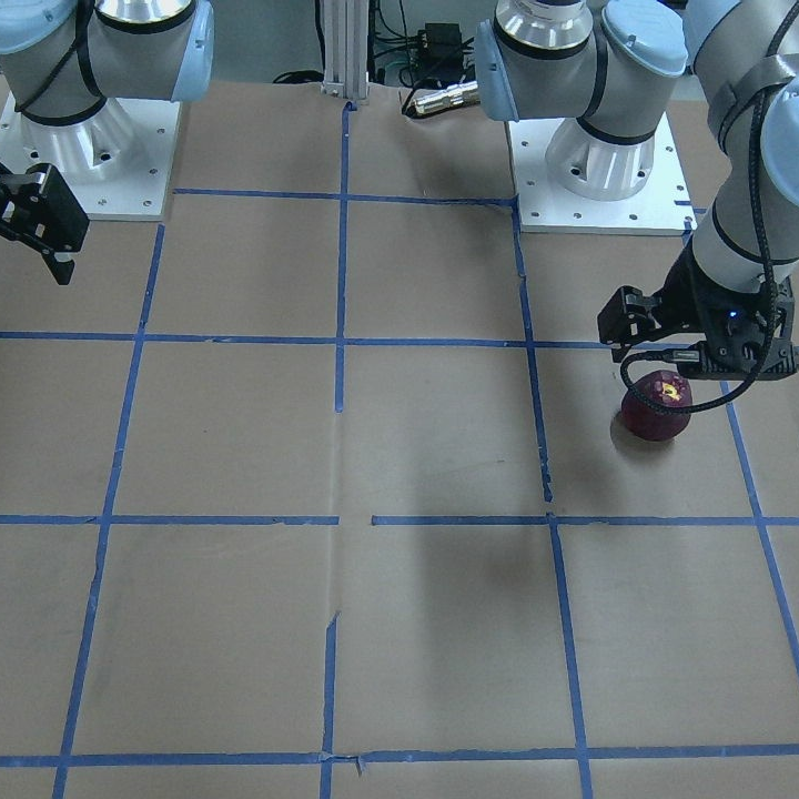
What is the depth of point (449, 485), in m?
0.878
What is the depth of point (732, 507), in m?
0.879
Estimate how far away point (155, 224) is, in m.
1.047
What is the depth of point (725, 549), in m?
0.859
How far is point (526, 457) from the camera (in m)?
0.906
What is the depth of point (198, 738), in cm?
73.9
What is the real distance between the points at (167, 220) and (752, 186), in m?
0.785
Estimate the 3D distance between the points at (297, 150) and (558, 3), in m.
0.438
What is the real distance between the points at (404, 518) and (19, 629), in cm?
40.8
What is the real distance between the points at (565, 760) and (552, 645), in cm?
10.9
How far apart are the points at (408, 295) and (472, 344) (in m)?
0.108
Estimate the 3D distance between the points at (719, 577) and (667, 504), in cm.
9.6
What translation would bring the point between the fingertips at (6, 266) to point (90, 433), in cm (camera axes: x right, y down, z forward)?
-5.9, 13.8, 30.7
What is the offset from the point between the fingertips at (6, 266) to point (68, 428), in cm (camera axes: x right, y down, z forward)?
-8.4, 13.2, 30.6
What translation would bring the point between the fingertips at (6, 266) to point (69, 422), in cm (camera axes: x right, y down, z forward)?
-8.5, 12.5, 31.1
